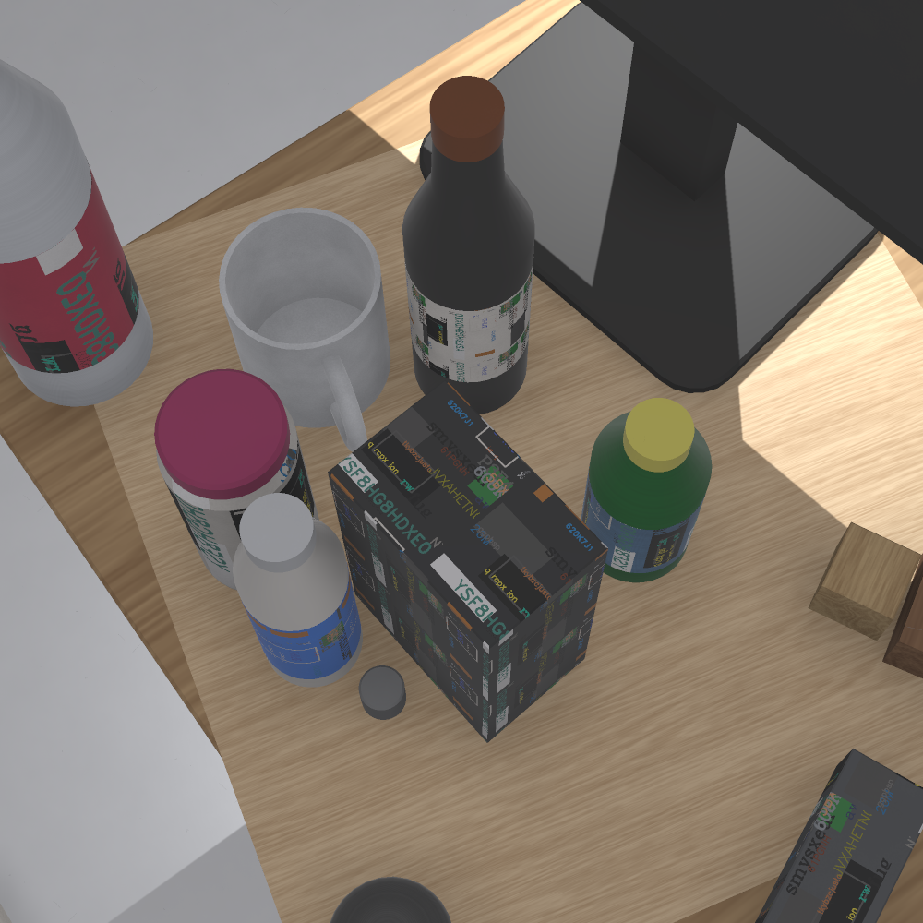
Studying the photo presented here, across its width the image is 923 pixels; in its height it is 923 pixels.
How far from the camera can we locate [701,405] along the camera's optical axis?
0.849 metres

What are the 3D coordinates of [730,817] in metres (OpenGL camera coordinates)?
(0.127, -0.168, -0.766)

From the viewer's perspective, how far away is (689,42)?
76.5cm

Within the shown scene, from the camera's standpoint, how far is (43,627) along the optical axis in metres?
1.650

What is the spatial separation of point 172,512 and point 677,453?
27.5cm

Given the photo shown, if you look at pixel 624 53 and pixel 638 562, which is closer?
pixel 638 562

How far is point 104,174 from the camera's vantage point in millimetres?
1859

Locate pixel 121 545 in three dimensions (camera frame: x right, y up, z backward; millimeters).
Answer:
(-172, -43, -823)

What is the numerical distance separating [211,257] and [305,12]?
114.1 cm

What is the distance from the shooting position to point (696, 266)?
0.870 metres

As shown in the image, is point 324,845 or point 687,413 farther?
point 324,845

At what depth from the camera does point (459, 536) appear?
0.651 metres

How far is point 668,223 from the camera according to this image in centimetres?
88.1

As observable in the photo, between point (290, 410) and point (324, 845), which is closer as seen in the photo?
point (324, 845)

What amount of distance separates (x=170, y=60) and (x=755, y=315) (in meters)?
1.238

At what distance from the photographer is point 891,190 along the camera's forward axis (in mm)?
728

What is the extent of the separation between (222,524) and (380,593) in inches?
3.25
